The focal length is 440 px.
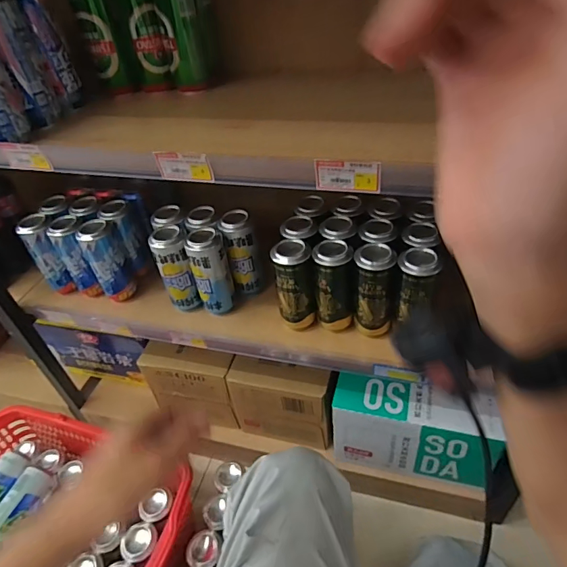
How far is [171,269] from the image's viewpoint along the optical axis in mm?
760

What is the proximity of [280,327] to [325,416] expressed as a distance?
20.7cm

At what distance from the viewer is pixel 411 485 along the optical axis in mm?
896

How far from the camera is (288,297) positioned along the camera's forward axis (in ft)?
2.356

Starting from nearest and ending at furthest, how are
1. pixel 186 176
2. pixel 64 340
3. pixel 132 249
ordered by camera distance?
pixel 186 176, pixel 132 249, pixel 64 340

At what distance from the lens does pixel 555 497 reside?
28.8 cm

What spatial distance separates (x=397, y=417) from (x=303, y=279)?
1.014 feet

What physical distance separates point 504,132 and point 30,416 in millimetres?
1060

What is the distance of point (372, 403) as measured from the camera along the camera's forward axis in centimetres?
78.3

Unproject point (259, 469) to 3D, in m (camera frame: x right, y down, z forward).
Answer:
(-0.035, 0.272, 0.639)

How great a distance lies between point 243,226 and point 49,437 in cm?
66.8

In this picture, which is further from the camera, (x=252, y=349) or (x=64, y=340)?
(x=64, y=340)

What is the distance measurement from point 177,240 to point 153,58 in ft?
0.937

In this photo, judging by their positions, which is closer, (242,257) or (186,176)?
(186,176)

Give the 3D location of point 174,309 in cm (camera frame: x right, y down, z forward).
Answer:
(-20.8, 5.0, 83.4)

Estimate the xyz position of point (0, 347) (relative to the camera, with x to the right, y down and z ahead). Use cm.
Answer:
(-78.1, 17.5, 122.5)

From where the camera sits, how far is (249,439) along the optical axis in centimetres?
96.3

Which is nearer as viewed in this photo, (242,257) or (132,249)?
(242,257)

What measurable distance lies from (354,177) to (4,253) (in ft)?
2.628

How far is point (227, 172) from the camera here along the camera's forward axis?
537 millimetres

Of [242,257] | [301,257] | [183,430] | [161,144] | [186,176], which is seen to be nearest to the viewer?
[183,430]

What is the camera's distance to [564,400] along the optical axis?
21.8cm

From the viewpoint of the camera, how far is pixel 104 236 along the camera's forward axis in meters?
0.781
